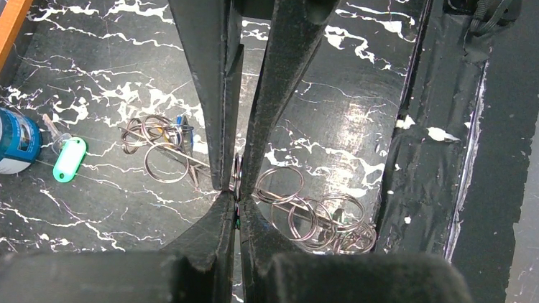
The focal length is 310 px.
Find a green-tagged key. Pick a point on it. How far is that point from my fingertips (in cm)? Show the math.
Where the fingertips would meet: pixel (236, 195), depth: about 14.9 cm
Green-tagged key: pixel (75, 146), depth: about 32.0 cm
Ahead = object depth - fingertip depth = 32.0 - 14.9 = 17.1 cm
Right of the fingertips: about -17.0 cm
Down from the fingertips: about -3.0 cm
Total distance = sqrt(ahead^2 + right^2 + down^2) = sqrt(17.1^2 + (-17.0)^2 + (-3.0)^2) = 24.3 cm
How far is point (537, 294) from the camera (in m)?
0.274
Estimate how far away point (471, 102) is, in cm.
30.5
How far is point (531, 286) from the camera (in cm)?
27.5
